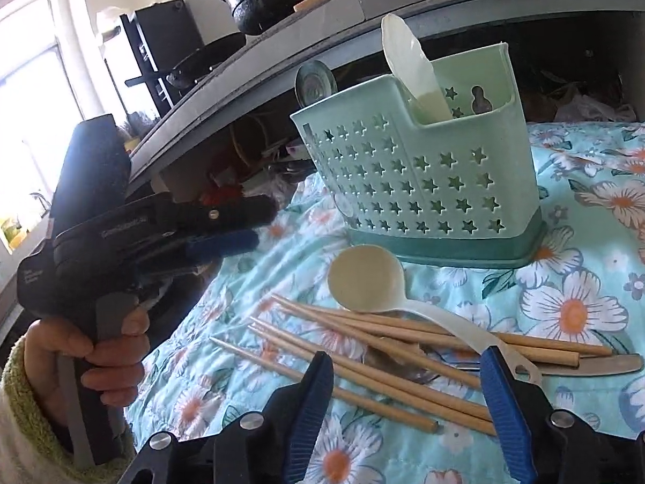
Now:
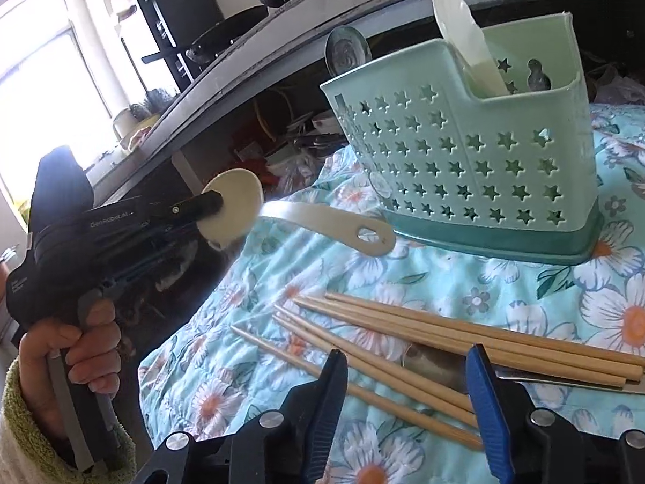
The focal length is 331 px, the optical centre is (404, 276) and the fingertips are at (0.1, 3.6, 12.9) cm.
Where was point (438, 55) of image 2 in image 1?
[387, 89]
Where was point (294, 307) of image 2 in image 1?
[268, 317]
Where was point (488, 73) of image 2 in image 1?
[433, 101]
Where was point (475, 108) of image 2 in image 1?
[420, 133]
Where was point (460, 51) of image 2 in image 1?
[406, 84]
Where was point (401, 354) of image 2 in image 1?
[362, 352]
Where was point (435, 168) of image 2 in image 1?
[389, 187]
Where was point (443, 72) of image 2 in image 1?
[391, 103]
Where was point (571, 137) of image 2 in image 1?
[505, 153]
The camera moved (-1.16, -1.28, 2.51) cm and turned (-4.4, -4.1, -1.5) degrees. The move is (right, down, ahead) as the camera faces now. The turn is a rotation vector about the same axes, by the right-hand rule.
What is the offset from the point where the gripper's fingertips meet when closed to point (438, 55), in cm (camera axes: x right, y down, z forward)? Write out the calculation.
Same point in image 1: (387, 89)
Lens distortion: too large to triangulate
Depth ~ 13.4 cm
Right of the camera ~ 1.7 cm
Down from the camera ~ -10.7 cm
From the fingertips = (right, down, depth) - fingertips = (1.7, -10.7, 13.4) - (0.1, 3.6, 12.9) = (1.6, -14.3, 0.5) cm
Is that point where the fingertips would close? no
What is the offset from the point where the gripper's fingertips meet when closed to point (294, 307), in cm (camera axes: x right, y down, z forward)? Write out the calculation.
Same point in image 1: (268, 317)
Lens distortion: too large to triangulate
Depth ~ 26.4 cm
Right of the camera ~ -9.1 cm
Down from the camera ~ 2.6 cm
From the fingertips = (right, down, depth) - fingertips = (-9.1, 2.6, 26.4) - (0.1, 3.6, 12.9) = (-9.2, -1.0, 13.5) cm
Is that point where the fingertips would close? no
